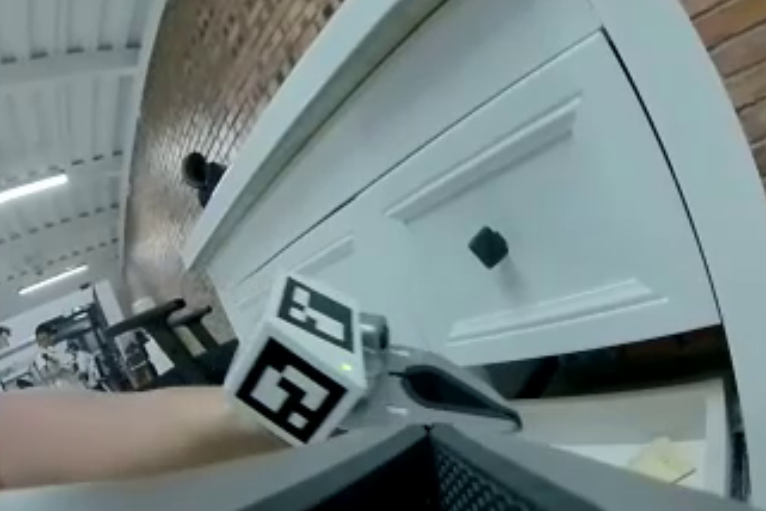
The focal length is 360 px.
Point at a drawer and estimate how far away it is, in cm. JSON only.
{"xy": [559, 163], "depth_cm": 25.4}
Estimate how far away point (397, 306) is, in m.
0.418
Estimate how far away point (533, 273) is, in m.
0.297
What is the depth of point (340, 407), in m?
0.187
